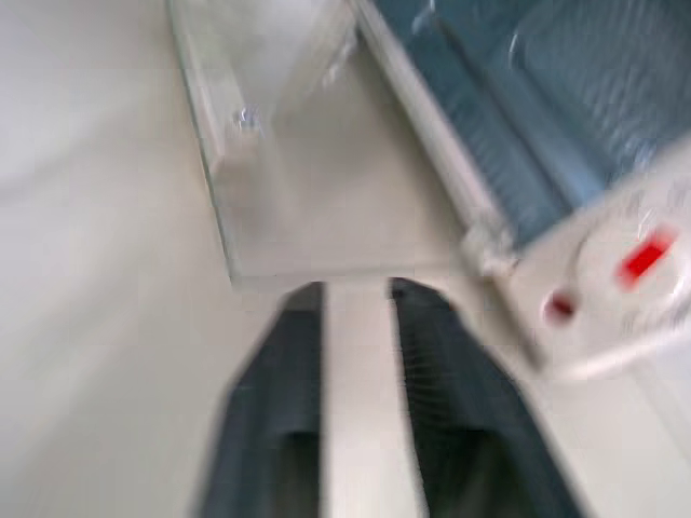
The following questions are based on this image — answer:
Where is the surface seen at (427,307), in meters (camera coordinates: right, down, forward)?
(0.016, 0.009, 0.079)

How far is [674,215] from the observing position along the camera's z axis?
0.17 meters

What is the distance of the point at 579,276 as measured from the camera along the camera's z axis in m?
0.20

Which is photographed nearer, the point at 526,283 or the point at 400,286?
the point at 400,286

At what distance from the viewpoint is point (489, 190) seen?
23.8cm

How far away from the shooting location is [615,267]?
18.2 centimetres

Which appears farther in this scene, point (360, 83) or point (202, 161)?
point (360, 83)

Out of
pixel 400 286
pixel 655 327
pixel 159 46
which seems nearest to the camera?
pixel 400 286

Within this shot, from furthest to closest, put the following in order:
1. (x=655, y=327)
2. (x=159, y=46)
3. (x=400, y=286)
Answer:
(x=159, y=46) > (x=655, y=327) > (x=400, y=286)

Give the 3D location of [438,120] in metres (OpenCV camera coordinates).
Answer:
(0.056, -0.079, 0.242)

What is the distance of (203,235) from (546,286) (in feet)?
0.54

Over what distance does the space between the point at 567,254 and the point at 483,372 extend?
0.542 ft

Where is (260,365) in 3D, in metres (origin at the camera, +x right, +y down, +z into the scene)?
(-0.013, 0.017, 0.068)

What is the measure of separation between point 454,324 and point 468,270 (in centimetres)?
18.5

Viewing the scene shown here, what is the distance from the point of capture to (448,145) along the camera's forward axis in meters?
0.24

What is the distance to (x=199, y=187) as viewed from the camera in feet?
0.64

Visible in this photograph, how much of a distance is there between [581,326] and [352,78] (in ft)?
0.72

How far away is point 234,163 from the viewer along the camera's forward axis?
0.21 meters

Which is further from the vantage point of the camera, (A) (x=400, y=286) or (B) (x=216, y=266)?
(B) (x=216, y=266)

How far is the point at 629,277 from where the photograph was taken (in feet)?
0.58

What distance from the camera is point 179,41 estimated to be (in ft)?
0.80

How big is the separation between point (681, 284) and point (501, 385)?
0.495ft

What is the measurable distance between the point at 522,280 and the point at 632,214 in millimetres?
58
